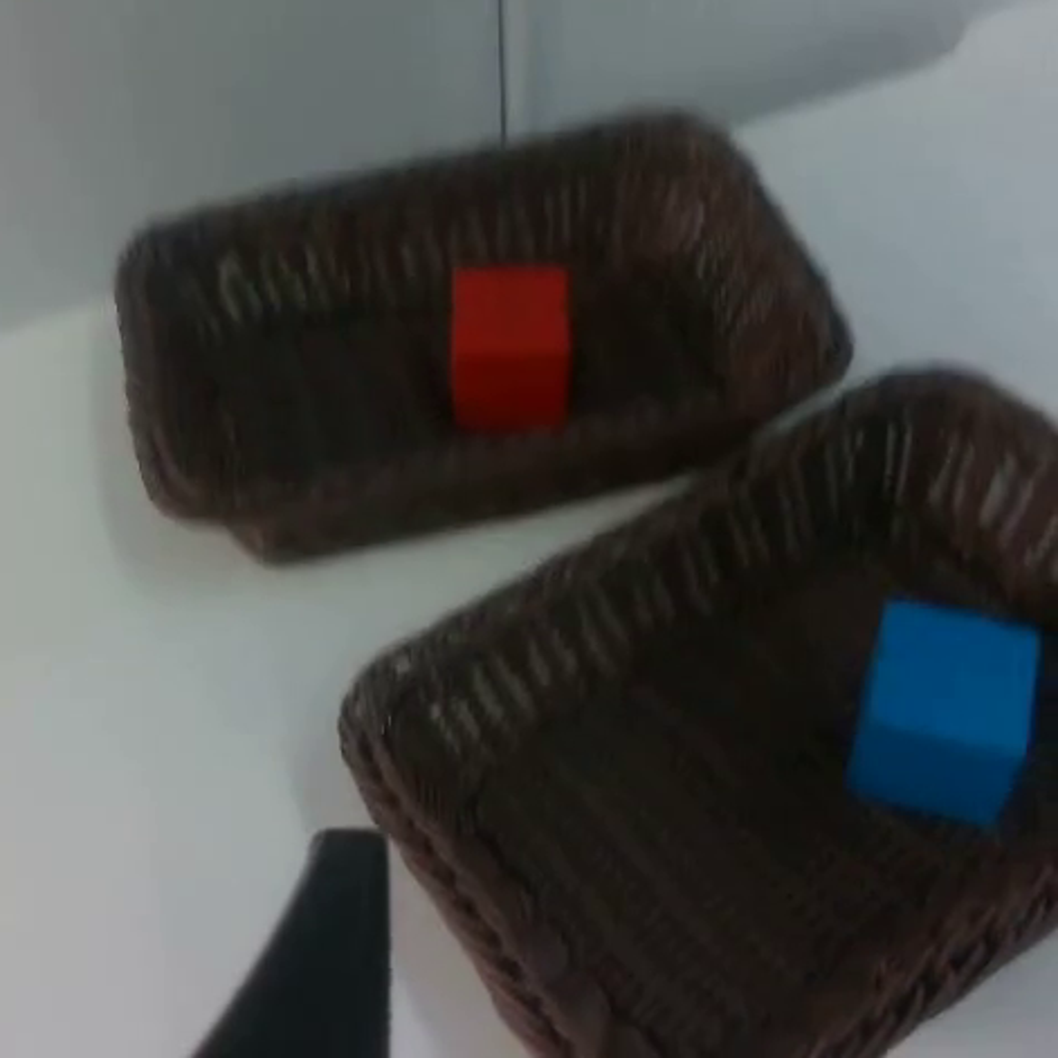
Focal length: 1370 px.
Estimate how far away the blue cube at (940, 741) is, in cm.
47.7
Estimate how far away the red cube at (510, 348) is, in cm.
56.2
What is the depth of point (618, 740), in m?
0.516
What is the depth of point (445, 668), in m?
0.496
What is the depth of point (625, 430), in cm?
53.9
